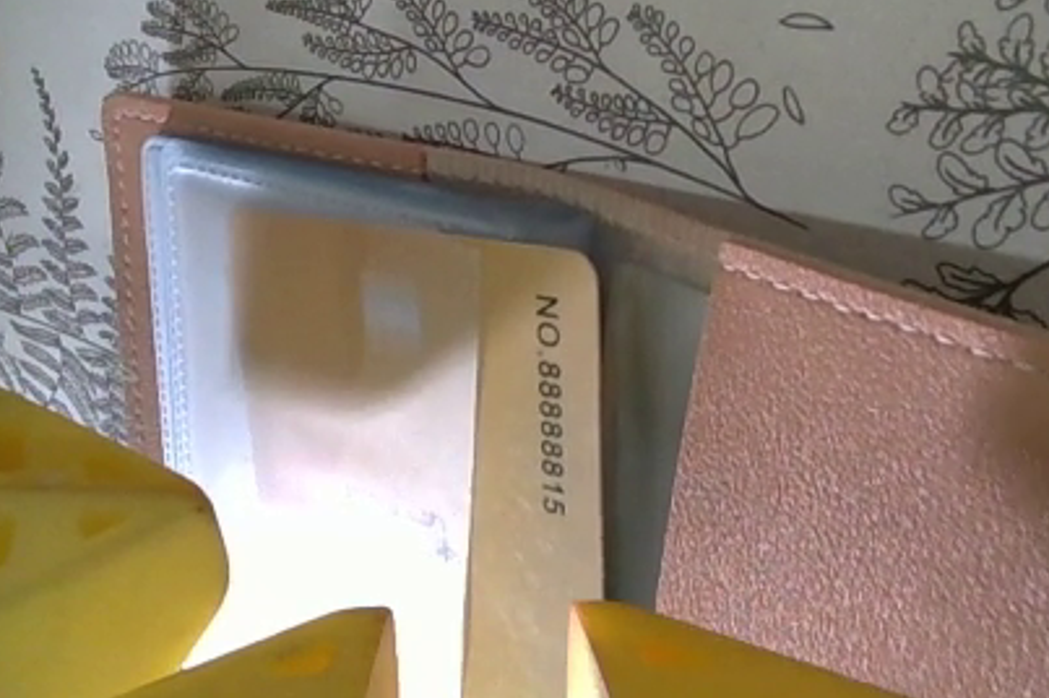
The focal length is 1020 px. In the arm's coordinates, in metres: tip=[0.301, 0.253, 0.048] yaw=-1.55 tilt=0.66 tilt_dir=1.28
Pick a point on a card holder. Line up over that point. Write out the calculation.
Card holder: at (1003, 524)
Where the gripper would land: (597, 553)
Gap right in the image ~ 0.038 m
Gap up in the image ~ 0.013 m
Image right, in the arm's axes = (cos(yaw), sin(yaw)) = (cos(-1.55), sin(-1.55)) = (0.021, -1.000)
Image up, in the arm's axes = (-sin(yaw), cos(yaw)) = (1.000, 0.021)
Move = gap right * image right + gap up * image up = 0.038 * (0.021, -1.000) + 0.013 * (1.000, 0.021) = (0.014, -0.038) m
New position = tip + move = (0.301, 0.253) + (0.014, -0.038) = (0.315, 0.215) m
Distance to move = sqrt(0.014**2 + (-0.038)**2) = 0.040 m
Lined up before the move (within 0.02 m)? 0.040 >= 0.02, so no
